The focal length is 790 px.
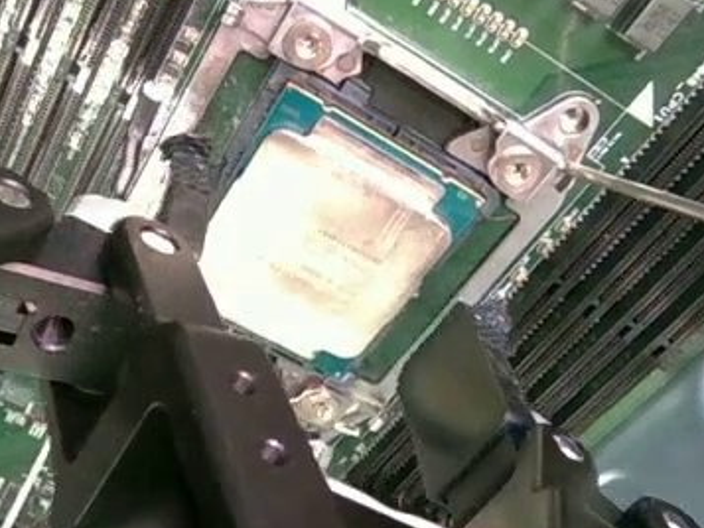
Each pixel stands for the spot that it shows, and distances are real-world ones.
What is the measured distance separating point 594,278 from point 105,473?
117 millimetres

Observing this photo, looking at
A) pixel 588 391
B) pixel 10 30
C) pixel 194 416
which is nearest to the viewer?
pixel 194 416

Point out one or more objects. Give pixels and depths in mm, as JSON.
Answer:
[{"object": "cpu", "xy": [328, 237], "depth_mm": 156}]

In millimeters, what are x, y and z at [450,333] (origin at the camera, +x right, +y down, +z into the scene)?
(18, 13, 147)

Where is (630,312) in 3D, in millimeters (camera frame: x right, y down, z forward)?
(59, 11, 174)

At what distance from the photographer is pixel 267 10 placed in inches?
5.52

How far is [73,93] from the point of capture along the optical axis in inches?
5.70

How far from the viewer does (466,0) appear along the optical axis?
0.143m

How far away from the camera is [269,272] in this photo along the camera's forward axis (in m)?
0.160

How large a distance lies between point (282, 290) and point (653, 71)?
0.264 feet

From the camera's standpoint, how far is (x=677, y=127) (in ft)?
0.517

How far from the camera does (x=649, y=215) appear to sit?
0.166 metres

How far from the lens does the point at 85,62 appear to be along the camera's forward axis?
142 millimetres

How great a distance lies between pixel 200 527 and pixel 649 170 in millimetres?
120

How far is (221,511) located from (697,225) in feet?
0.431

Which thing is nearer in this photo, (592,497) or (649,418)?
(592,497)

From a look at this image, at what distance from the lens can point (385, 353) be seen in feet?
0.591

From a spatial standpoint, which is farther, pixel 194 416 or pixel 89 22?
pixel 89 22
